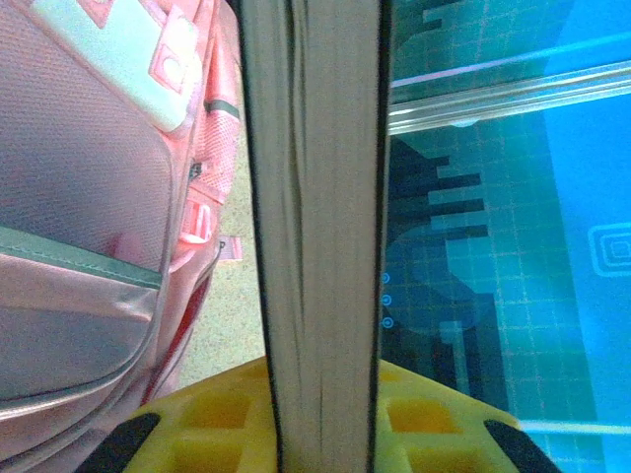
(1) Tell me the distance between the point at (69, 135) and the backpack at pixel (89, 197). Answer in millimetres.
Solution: About 26 millimetres.
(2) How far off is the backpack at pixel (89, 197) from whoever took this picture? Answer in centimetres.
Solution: About 16.1 centimetres.
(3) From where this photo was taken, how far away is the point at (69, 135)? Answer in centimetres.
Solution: About 15.5 centimetres.
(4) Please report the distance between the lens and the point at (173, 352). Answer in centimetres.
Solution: About 23.9 centimetres.
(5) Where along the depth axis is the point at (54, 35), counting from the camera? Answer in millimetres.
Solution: About 153 millimetres.
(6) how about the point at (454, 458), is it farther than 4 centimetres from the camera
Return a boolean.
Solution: True
